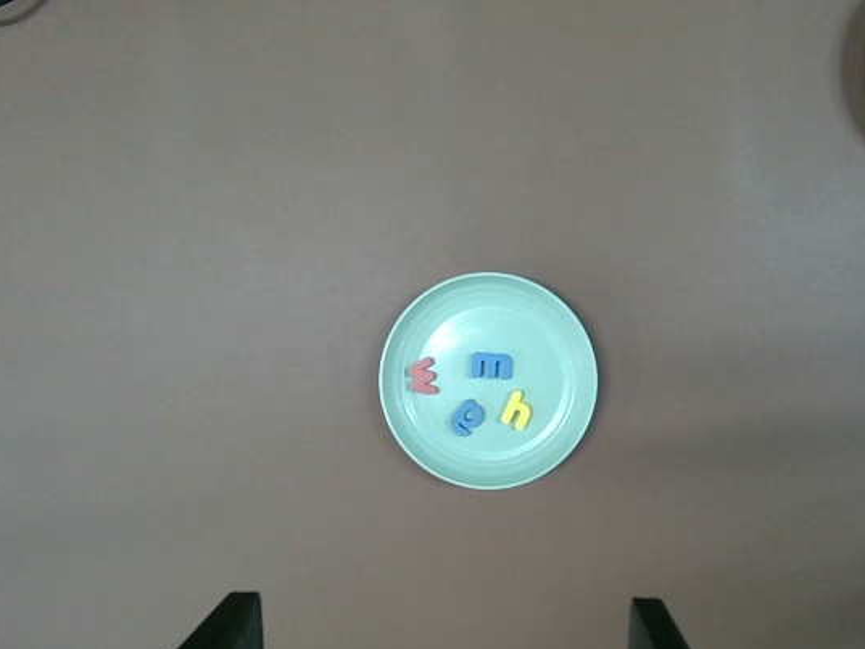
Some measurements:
width of the green plate at pixel column 562, row 437? Answer in a sentence.
The real-world width of the green plate at pixel column 562, row 437 is close to 20.3 cm.
In this picture, how far from the camera is the green plate at pixel column 562, row 437? Answer in a sentence.
The green plate at pixel column 562, row 437 appears at a camera distance of 58.2 cm.
